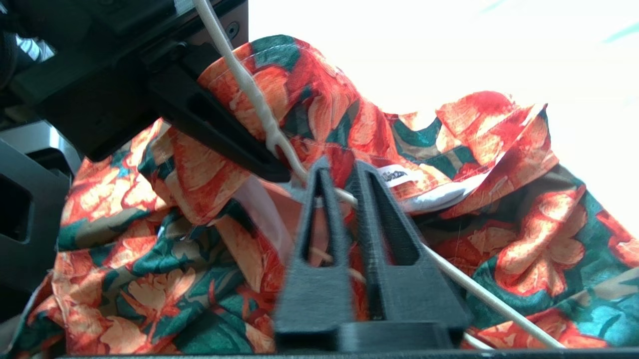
The point at (489, 240) is how far from the camera? Give it in cm. About 25.9 centimetres.
Give me the depth of the point at (204, 192). Give it in cm. About 16.5 centimetres.
Is the point at (388, 97) further away from the camera than the point at (65, 70)? Reply YES or NO. YES.
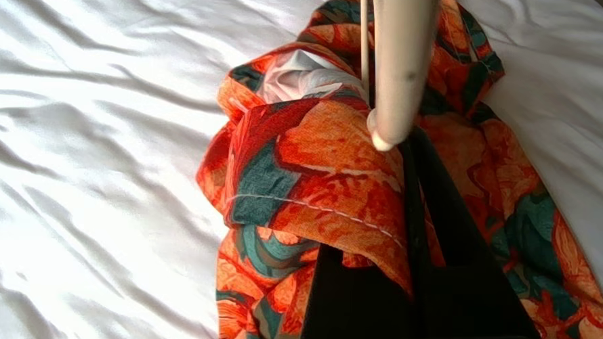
The white sheet at pixel (47, 108) is how far from the camera? Give it in cm. About 42.0 centimetres.
Give me the depth of the point at (21, 160). Give it in cm. About 39.9 centimetres.
Is the point at (500, 160) further away from the camera than the point at (507, 37)? Reply YES or NO. NO.
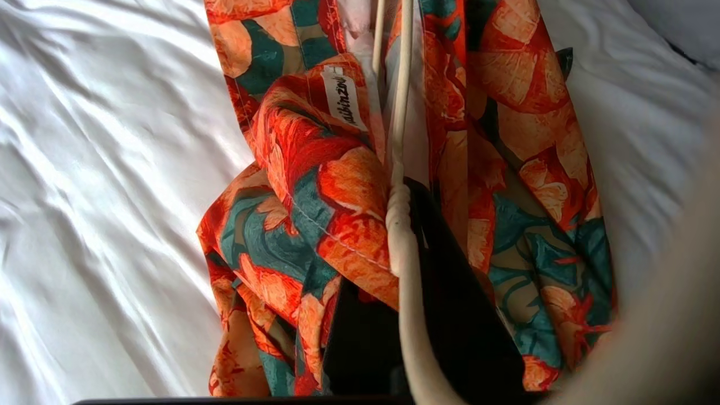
The point at (270, 30) is how far from the camera? Give it in cm. About 24.0 centimetres.
Give me the depth of the point at (569, 206). Give it in cm. About 27.0 centimetres.
Is the point at (584, 270) further away from the camera than the point at (595, 153)? Reply YES or NO. NO.
